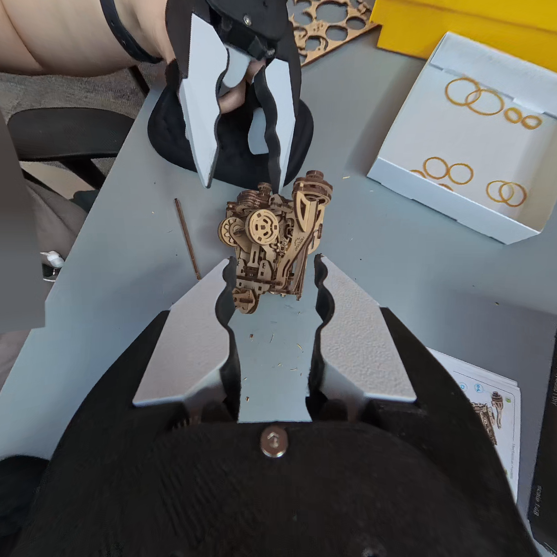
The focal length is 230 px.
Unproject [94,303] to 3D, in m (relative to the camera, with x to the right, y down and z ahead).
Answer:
(-0.193, 0.026, 0.246)

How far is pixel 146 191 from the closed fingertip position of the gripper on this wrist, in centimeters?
20.9

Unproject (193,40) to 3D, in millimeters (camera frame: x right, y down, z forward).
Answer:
(-55, -153, 150)

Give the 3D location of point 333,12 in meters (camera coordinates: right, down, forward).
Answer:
(0.074, -0.357, 0.314)

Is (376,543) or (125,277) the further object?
(125,277)

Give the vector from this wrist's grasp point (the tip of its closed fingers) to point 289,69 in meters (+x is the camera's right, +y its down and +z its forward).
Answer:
(0.010, -0.157, 0.037)

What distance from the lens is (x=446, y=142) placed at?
10.85 inches

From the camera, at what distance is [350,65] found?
299 mm

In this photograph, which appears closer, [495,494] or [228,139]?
[495,494]

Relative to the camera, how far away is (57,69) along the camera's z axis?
30.1 cm

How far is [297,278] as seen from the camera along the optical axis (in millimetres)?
179

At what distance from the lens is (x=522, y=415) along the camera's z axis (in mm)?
220

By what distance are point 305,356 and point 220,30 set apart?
0.880ft

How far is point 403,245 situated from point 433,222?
0.044 m

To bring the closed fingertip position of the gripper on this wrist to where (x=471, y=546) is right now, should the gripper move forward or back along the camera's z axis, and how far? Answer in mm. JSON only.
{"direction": "back", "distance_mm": 116}

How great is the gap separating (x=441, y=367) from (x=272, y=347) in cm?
18.0

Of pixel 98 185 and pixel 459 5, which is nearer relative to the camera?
pixel 459 5

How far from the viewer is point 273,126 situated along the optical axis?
0.627ft

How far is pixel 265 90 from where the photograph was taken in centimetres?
18.4

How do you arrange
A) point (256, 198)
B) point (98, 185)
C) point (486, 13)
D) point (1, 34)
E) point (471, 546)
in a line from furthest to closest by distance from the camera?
1. point (98, 185)
2. point (1, 34)
3. point (486, 13)
4. point (256, 198)
5. point (471, 546)

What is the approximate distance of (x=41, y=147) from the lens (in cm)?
39.4

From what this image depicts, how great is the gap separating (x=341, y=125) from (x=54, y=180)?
3.866 ft

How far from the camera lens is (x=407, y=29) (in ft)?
0.899

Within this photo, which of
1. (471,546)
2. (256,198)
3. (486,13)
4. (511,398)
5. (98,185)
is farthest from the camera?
(98,185)

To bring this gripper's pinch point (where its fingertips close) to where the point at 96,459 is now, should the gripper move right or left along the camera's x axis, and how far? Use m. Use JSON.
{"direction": "left", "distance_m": 0.038}

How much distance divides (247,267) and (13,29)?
1.300 feet

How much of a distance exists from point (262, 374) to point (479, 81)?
43.2cm
